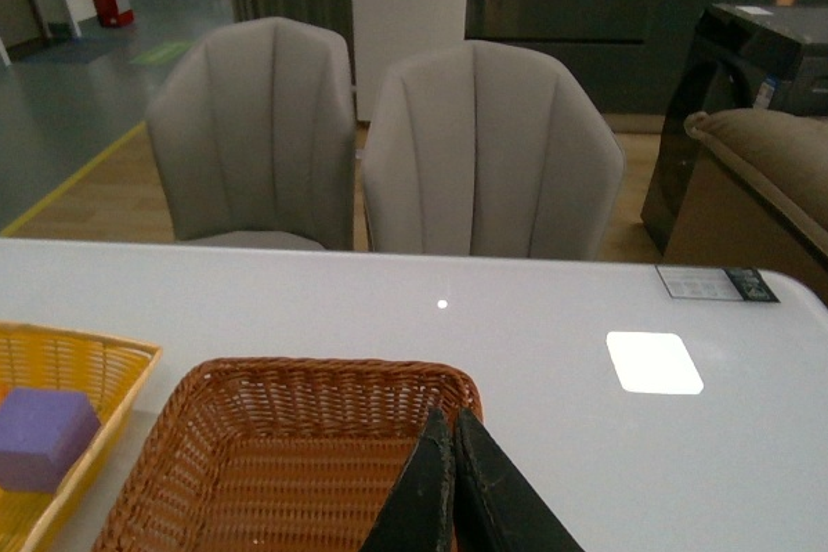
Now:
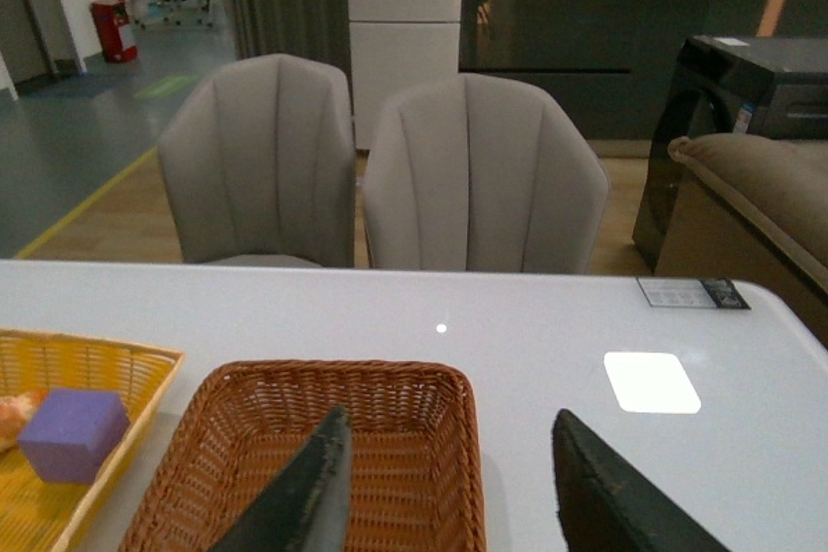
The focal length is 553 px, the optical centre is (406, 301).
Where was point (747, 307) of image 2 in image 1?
[775, 300]
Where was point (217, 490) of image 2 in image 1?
[194, 504]
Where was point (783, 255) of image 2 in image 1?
[805, 239]
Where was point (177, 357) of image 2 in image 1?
[154, 352]
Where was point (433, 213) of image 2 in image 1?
[437, 191]
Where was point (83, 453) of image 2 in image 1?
[44, 462]
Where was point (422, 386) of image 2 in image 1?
[423, 389]
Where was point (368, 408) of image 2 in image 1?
[363, 412]
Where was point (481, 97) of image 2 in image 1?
[490, 66]
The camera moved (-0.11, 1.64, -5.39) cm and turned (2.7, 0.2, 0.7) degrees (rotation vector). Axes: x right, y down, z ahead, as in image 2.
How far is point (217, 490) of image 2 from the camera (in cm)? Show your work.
In image 1: (194, 504)
Lens distortion: small
With the camera's turn undone = (194, 504) rotated by (-2.7, -0.2, -0.7) degrees = (190, 537)
Disparity in y = 537 - 490 = 47 px
Pixels from centre = 537 - 301 = 236 px
Depth = (focal length * move down - pixels from centre * move ahead) / disparity = (553 * 1.64 - 236 * (-5.39)) / 47 = (906.92 - (-1272.04)) / 47 = 2178.96 / 47 = 46.4 cm
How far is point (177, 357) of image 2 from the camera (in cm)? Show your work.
In image 1: (154, 352)
Lens distortion: small
With the camera's turn undone = (154, 352) rotated by (-2.7, -0.2, -0.7) degrees = (151, 382)
Disparity in x = 151 - 177 = -26 px
Pixels from centre = 151 - 406 = -255 px
Depth = (focal length * move right - pixels from centre * move ahead) / disparity = (553 * (-0.11) - (-255) * (-5.39)) / (-26) = (-60.83 - 1374.45) / (-26) = -1435.28 / (-26) = 55.2 cm
